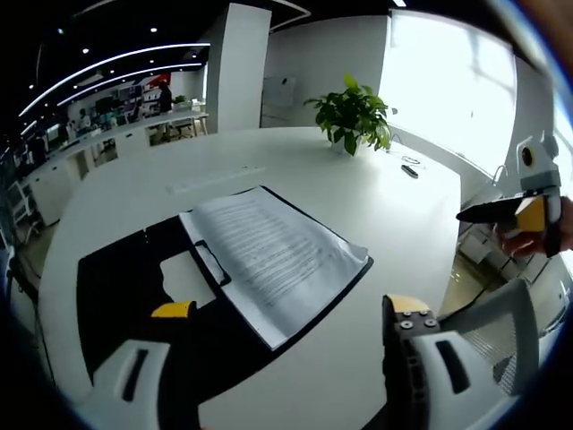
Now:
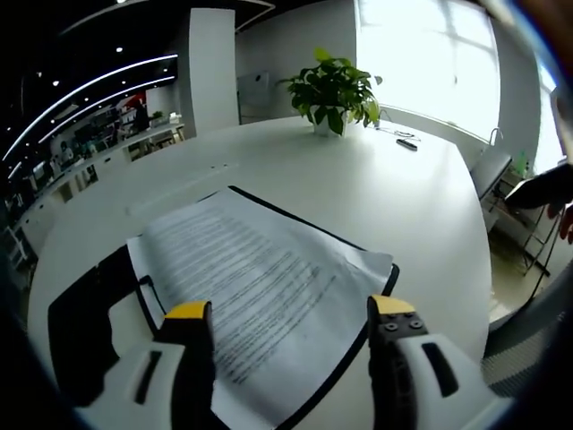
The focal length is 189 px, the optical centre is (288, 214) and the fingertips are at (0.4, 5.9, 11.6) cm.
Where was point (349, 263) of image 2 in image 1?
[341, 249]
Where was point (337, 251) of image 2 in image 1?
[334, 241]
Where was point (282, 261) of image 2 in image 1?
[300, 242]
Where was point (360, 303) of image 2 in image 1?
[345, 273]
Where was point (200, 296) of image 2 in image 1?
[248, 254]
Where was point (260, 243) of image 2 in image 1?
[287, 229]
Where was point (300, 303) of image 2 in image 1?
[309, 266]
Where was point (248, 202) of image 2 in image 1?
[277, 201]
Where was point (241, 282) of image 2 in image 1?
[274, 250]
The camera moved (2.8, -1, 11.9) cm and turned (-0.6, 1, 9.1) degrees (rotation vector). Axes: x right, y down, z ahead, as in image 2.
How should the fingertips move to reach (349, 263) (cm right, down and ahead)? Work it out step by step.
Match in image 1: (341, 249)
Lens distortion: small
Without the rotation = (341, 249) rotated by (0.6, -1, -9.1) degrees = (342, 238)
Parallax in y = 238 - 263 = -25 px
Pixels from centre = 238 - 214 = 24 px
Depth = (focal length * move down - pixels from centre * move ahead) / parallax = (189 * (-1) - 24 * 11.9) / (-25) = (-189 - 285.6) / (-25) = -474.6 / (-25) = 19.0 cm
Right of the camera ≈ 6.5 cm
Down from the camera ≈ 5.3 cm
From the fingertips = (right, down, depth) - fingertips = (6.5, 5.3, 19.0) - (0.4, 5.9, 11.6) = (6.1, -0.6, 7.4) cm
If I closed now, would that point be between the fingertips? no
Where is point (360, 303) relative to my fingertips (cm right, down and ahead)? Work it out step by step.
Match in image 1: (345, 273)
Lens distortion: too large to triangulate
Depth ≈ 14.8 cm
Right of the camera ≈ 6.4 cm
Down from the camera ≈ 8.0 cm
From the fingertips = (right, down, depth) - fingertips = (6.4, 8.0, 14.8) - (0.4, 5.9, 11.6) = (6.0, 2.1, 3.2) cm
If I closed now, would that point be between the fingertips? no
